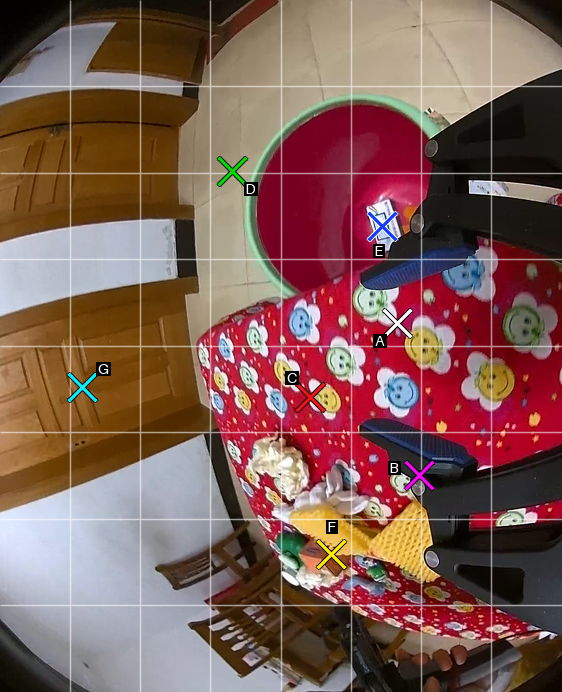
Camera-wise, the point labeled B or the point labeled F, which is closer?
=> The point labeled B
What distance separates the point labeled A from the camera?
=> About 178 mm
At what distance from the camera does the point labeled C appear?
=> About 257 mm
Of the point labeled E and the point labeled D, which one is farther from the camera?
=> The point labeled D
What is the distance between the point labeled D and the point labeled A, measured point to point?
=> About 1285 mm
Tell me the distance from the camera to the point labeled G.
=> About 1175 mm
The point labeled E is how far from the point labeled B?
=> About 436 mm
